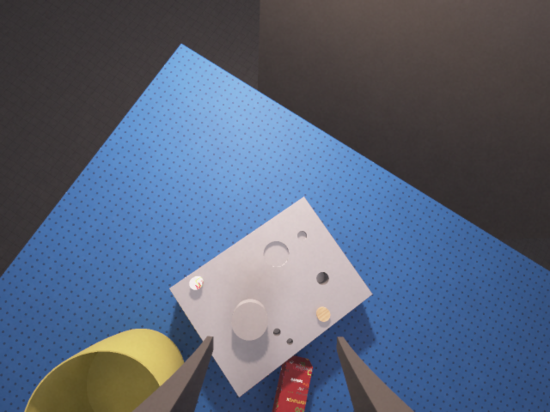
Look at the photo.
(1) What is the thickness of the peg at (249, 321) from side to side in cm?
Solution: 4
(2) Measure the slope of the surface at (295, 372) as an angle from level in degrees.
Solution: 0
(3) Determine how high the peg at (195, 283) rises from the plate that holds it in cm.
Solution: 1
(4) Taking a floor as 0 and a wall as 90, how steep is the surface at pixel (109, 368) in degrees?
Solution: 0
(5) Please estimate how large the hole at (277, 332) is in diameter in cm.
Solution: 1
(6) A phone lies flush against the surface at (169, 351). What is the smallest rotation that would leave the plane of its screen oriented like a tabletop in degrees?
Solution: 85
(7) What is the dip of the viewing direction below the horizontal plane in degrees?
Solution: 81
